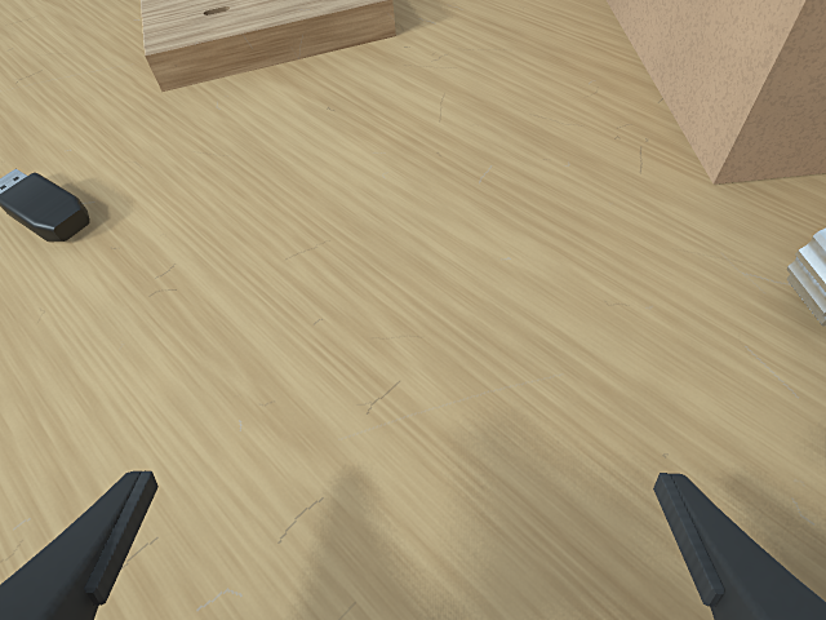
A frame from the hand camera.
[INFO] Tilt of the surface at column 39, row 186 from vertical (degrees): 88
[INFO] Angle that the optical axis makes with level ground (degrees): 55
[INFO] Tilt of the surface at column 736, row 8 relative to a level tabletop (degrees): 90
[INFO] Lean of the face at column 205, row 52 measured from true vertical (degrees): 0
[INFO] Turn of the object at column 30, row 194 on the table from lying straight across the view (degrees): 35
